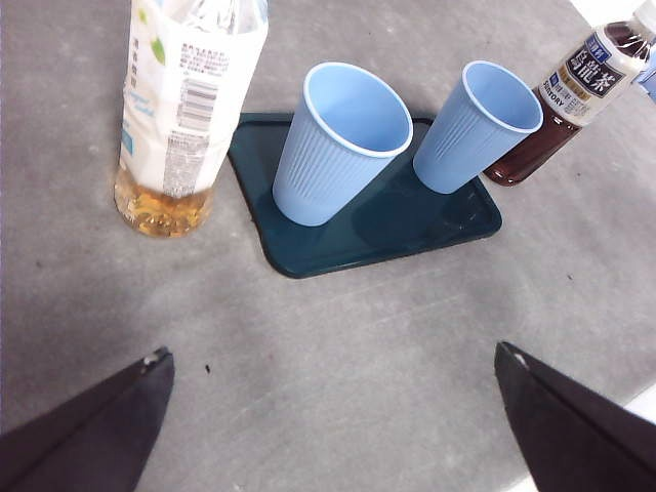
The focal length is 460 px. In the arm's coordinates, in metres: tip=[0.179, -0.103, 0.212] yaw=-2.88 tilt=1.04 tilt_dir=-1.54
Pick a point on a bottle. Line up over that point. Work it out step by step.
Bottle: at (602, 67)
Spot straight below the gripper: (215, 487)
Offset right in the picture ≈ 0.251 m
Offset up in the picture ≈ 0.312 m
Picture right, in the arm's axes = (cos(yaw), sin(yaw)) = (cos(-2.88), sin(-2.88)) = (-0.966, -0.259)
Picture up, in the arm's axes = (-sin(yaw), cos(yaw)) = (0.259, -0.966)
Move = offset right × picture right + offset up × picture up = 0.251 × (-0.966, -0.259) + 0.312 × (0.259, -0.966) = (-0.162, -0.366) m
New position = tip + move = (0.179, -0.103) + (-0.162, -0.366) = (0.017, -0.469) m
Length of the move = √((-0.162)² + (-0.366)²) = 0.400 m
Lined up already (within 0.02 m)? 0.400 ≥ 0.02, so no
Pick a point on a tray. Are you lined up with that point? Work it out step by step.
Tray: at (397, 217)
Spot straight below the gripper: (215, 487)
Offset right in the picture ≈ 0.131 m
Offset up in the picture ≈ 0.234 m
Picture right, in the arm's axes = (cos(yaw), sin(yaw)) = (cos(-2.88), sin(-2.88)) = (-0.966, -0.259)
Picture up, in the arm's axes = (-sin(yaw), cos(yaw)) = (0.259, -0.966)
Move = offset right × picture right + offset up × picture up = 0.131 × (-0.966, -0.259) + 0.234 × (0.259, -0.966) = (-0.066, -0.260) m
New position = tip + move = (0.179, -0.103) + (-0.066, -0.260) = (0.113, -0.363) m
Length of the move = √((-0.066)² + (-0.260)²) = 0.268 m
Lined up (within 0.02 m)? 0.268 ≥ 0.02, so no
